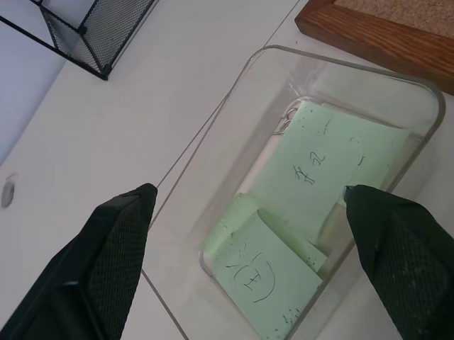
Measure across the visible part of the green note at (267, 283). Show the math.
Physical span ≈ 6.4 cm
Edge pixels: (227, 242), (298, 315)
Apparent span = √((298 - 227)² + (315 - 242)²) = 102 px
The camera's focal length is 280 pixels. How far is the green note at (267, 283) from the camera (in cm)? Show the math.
Distance = focal length × physical span / apparent span = 280 × 6.4 / 102 = 17.6 cm
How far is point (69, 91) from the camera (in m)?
0.472
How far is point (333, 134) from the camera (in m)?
0.176
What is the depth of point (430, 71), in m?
0.144
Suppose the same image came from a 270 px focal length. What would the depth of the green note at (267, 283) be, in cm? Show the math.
Distance = focal length × physical span / apparent span = 270 × 6.4 / 102 = 16.9 cm
